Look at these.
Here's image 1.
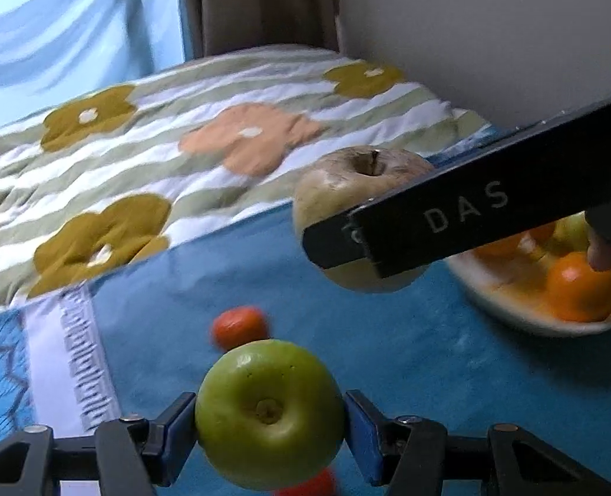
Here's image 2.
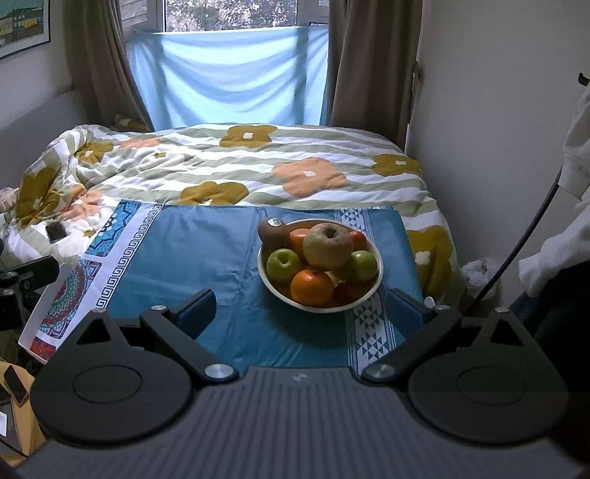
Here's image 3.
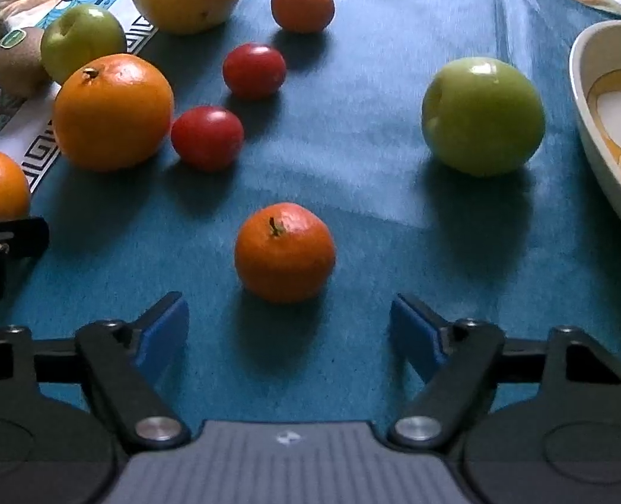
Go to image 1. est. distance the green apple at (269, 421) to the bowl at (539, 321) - 22.9 cm
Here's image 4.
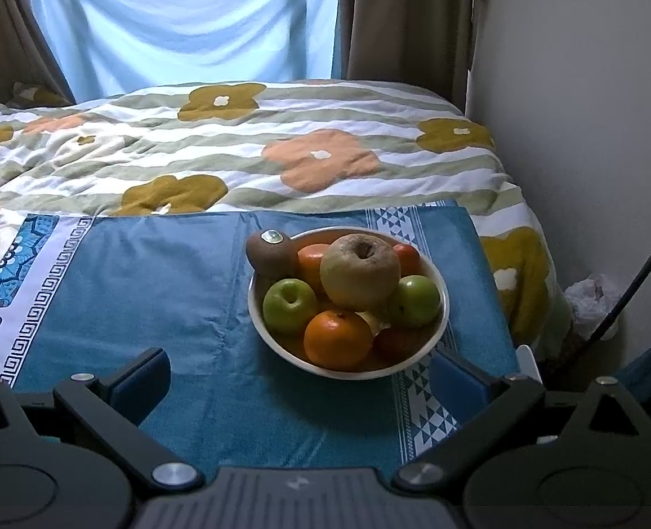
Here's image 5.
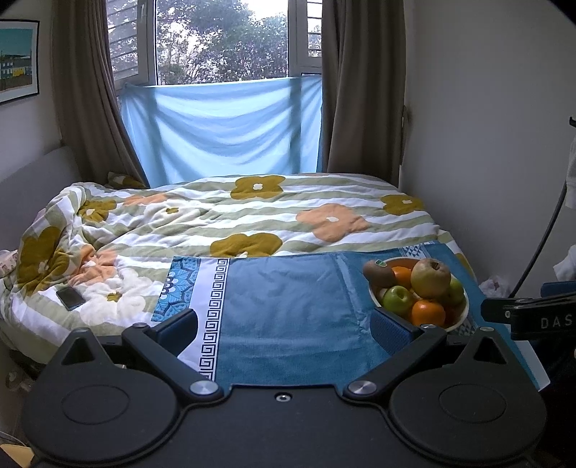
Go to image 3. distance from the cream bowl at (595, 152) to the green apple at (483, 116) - 5.7 cm
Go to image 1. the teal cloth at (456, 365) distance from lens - 28.2 cm
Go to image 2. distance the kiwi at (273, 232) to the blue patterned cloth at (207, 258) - 13.8 cm
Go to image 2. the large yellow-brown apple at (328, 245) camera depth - 37.7 cm
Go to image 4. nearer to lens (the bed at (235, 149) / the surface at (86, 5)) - the bed at (235, 149)
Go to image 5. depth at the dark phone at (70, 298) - 68.9 cm
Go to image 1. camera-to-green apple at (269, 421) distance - 11.7 cm
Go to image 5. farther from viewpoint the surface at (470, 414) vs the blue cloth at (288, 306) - the blue cloth at (288, 306)
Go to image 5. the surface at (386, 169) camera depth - 162.0 cm
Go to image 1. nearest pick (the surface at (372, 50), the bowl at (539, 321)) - the bowl at (539, 321)
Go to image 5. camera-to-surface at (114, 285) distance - 77.7 cm
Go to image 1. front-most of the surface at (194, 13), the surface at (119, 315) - the surface at (119, 315)
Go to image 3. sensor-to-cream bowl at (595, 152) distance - 15.9 cm
